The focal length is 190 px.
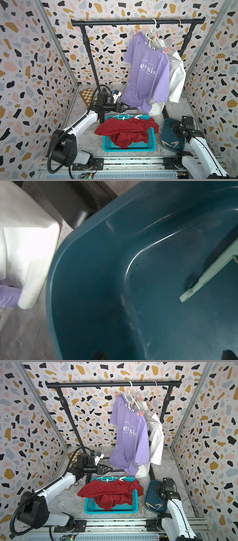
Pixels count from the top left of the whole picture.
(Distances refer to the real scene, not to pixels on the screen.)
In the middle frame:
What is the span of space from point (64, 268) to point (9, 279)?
17.3 cm

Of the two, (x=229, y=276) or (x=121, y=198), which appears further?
(x=229, y=276)

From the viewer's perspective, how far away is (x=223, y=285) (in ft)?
0.40

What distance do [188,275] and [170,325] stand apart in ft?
0.14

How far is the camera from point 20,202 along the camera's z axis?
0.19 metres

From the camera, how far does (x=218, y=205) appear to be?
0.365ft

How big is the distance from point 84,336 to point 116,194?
11.2 centimetres

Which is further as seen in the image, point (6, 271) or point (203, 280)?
point (6, 271)

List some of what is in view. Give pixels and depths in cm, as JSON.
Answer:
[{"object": "teal tray", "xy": [103, 248], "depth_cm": 13.8}, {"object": "mint clothespin", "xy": [230, 255], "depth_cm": 10.9}]

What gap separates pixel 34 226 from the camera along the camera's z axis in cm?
20.0

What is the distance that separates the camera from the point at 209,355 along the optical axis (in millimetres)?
137

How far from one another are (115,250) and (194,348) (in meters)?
0.09

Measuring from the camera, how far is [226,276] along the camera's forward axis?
12.0 centimetres

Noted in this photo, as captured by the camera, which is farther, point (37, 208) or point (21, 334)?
point (21, 334)

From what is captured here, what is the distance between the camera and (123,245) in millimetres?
148

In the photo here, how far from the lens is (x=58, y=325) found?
14.0 centimetres

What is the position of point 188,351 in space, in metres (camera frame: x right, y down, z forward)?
(0.056, 0.060, 0.148)

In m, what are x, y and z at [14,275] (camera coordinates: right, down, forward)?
(-0.118, 0.003, 0.265)
